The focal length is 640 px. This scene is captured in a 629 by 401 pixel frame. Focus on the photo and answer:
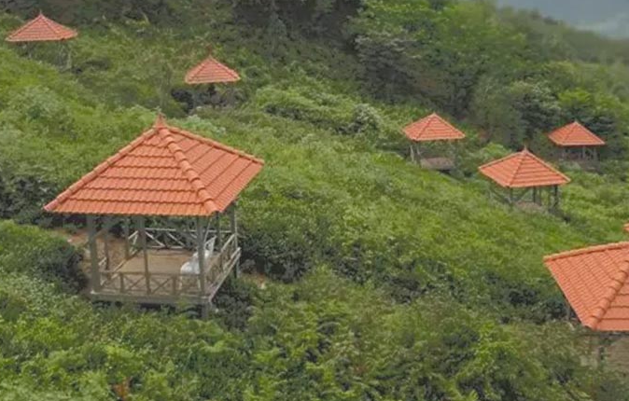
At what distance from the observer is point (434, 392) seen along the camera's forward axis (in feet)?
31.3

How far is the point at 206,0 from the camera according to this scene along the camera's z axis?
116 ft

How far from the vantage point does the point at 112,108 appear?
805 inches

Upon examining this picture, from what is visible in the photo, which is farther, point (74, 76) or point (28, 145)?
point (74, 76)

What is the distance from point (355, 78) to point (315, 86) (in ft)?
11.6

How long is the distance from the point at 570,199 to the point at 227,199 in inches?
742

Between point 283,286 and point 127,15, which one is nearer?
point 283,286

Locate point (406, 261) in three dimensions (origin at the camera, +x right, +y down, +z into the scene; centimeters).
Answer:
(193, 127, 1346)

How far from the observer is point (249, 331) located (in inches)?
401

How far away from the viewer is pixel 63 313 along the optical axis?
983 centimetres

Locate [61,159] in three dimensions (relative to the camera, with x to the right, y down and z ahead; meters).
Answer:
(-5.54, -0.92, 14.25)

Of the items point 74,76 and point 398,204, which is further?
point 74,76

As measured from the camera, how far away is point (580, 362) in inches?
417

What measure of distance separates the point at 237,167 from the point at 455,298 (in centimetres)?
514

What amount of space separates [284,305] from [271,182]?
532 cm

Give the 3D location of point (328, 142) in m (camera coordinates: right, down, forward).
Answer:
(0.49, -2.08, 22.82)

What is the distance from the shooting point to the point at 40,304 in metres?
9.90

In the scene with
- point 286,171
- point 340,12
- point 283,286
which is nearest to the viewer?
point 283,286

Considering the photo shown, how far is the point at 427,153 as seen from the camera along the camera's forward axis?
2682 centimetres

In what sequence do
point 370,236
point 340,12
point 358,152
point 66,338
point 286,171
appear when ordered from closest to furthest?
point 66,338, point 370,236, point 286,171, point 358,152, point 340,12

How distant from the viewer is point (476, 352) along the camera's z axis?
979 cm

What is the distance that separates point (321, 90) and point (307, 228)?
17581 millimetres

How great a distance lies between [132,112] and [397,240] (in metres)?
9.94
